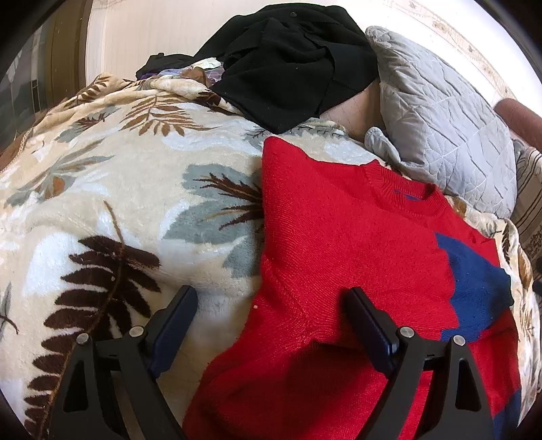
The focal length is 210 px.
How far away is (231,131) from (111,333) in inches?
10.09

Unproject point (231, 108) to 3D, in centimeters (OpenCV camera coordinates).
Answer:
(-6.3, -20.1, 28.7)

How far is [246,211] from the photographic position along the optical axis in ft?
0.507

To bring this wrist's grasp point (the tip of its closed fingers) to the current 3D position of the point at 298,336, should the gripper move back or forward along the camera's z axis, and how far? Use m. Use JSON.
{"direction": "back", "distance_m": 0.041}

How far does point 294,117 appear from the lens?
0.305 meters

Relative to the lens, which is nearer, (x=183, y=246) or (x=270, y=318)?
(x=270, y=318)

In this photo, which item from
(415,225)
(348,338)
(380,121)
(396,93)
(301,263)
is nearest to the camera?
(348,338)

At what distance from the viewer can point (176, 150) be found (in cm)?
19.4

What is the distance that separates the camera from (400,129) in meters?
0.270

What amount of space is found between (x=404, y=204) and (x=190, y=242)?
0.239 meters

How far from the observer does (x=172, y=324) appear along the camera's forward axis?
0.245 feet

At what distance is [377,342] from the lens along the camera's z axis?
70mm

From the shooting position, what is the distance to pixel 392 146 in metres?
0.281

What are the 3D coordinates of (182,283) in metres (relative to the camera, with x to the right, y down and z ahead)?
(-0.049, 0.028, 0.106)

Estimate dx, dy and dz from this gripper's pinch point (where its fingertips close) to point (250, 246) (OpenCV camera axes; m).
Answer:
(-0.013, -0.026, 0.003)

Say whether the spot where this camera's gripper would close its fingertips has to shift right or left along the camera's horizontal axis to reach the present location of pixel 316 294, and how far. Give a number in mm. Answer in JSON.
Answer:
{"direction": "right", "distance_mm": 24}

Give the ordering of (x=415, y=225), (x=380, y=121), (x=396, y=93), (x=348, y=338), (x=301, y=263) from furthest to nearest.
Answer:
(x=380, y=121) → (x=396, y=93) → (x=415, y=225) → (x=301, y=263) → (x=348, y=338)

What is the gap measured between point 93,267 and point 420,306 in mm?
215

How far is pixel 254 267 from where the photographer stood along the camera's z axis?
12.4 cm

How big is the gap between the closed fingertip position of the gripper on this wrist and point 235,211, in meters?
0.060

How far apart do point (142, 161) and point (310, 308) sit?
195mm

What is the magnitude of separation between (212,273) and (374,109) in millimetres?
434

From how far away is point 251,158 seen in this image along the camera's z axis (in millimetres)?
213

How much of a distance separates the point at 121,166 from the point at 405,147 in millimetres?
390

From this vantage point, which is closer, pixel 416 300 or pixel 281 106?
pixel 416 300

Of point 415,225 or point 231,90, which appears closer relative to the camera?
point 415,225

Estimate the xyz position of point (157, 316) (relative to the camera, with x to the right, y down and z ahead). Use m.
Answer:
(-0.049, 0.036, 0.075)
